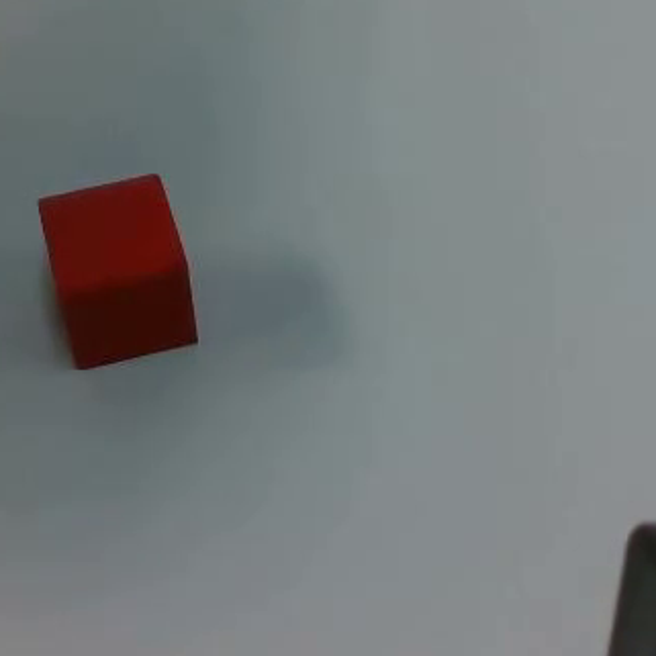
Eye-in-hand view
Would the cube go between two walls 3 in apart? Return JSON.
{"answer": true}
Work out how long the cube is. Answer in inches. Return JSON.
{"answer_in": 2.7}
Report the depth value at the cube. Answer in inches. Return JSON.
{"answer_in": 18.0}
